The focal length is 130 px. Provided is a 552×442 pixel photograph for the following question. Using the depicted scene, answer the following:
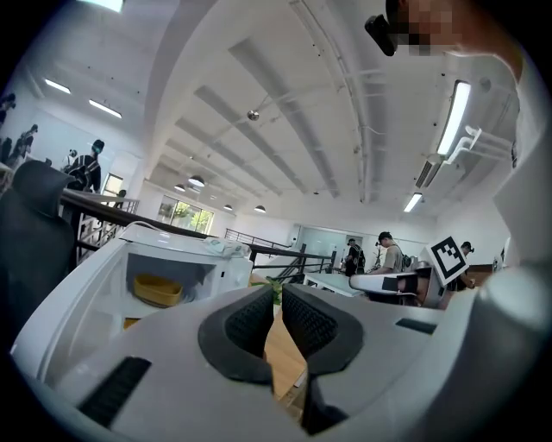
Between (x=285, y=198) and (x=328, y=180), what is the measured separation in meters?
2.312

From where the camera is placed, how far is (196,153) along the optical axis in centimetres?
405.8

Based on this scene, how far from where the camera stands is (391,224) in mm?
3971

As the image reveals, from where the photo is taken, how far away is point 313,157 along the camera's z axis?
3336 mm

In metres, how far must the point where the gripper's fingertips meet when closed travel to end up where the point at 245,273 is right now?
0.425

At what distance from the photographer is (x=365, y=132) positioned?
1.932 meters

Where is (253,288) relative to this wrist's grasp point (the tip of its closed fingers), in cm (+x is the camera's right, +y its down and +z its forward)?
(-2.7, 0.1, -1.5)

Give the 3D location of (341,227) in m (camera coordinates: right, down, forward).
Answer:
(2.550, 0.298, 4.856)

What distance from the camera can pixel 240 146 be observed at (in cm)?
367.9

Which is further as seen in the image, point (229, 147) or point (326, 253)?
point (326, 253)

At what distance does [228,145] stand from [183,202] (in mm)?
3422

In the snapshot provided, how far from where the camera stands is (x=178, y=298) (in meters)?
0.358

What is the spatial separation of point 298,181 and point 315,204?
4.074 ft

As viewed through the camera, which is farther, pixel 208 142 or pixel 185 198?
pixel 185 198

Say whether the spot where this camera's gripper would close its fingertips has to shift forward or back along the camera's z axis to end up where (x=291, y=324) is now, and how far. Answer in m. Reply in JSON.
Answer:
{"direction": "back", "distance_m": 0.022}

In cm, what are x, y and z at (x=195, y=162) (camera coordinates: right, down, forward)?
(-324.4, -226.3, 441.4)

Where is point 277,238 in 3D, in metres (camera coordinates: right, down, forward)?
(-0.013, 0.844, 5.815)

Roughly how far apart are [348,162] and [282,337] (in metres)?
4.017

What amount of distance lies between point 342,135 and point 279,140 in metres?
1.636

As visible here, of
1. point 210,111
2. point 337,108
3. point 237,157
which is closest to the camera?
point 337,108

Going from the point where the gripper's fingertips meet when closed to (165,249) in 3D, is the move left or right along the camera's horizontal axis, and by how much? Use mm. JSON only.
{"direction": "left", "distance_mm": 323}

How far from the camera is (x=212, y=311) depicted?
6.1cm

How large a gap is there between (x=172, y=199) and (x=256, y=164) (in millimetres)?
4163

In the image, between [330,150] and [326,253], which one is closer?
[330,150]

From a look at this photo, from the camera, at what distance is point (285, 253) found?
5.749ft

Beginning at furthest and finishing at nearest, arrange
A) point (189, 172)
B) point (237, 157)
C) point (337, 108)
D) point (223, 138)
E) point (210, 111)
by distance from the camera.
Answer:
point (189, 172) → point (237, 157) → point (223, 138) → point (210, 111) → point (337, 108)

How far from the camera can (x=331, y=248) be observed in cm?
506.9
